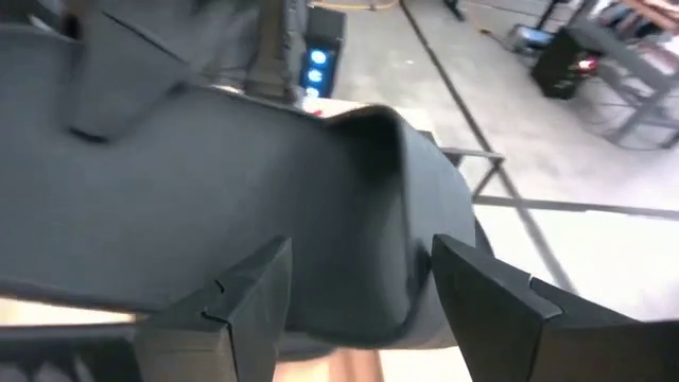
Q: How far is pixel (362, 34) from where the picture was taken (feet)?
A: Maybe 11 ft.
